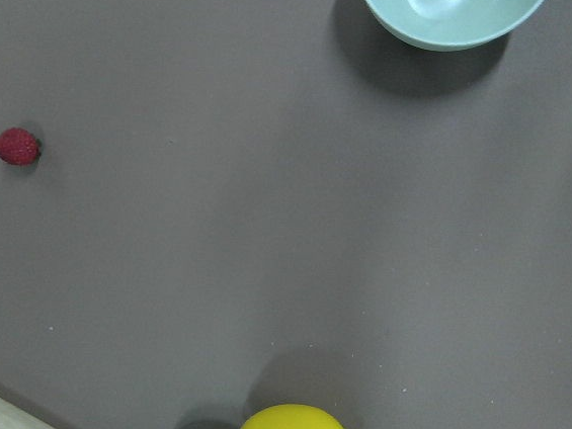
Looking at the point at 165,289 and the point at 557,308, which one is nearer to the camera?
the point at 557,308

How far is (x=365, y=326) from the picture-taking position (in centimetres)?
36.4

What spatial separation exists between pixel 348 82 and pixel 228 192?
0.429 ft

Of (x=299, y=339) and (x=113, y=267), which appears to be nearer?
(x=299, y=339)

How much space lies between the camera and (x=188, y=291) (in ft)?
1.27

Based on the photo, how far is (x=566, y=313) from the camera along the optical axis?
13.47 inches

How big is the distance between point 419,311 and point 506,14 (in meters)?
0.22

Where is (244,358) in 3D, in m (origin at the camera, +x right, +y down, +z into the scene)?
(-0.033, 0.115, 0.379)

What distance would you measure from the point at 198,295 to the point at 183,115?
149mm

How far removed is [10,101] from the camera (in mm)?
412

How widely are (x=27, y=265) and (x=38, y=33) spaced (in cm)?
20.2

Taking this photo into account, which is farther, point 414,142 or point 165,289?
point 165,289

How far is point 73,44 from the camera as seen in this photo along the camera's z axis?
15.87 inches

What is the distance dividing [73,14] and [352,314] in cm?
34.6

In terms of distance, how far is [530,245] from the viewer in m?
0.35

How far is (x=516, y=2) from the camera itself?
0.31 metres

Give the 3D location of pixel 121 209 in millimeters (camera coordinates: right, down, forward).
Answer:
(-137, -4, 396)

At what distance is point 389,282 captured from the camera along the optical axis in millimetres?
362

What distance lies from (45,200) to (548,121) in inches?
16.22

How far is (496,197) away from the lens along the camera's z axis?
0.35 metres

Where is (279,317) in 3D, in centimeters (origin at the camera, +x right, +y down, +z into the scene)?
(-0.5, 8.2, 37.5)
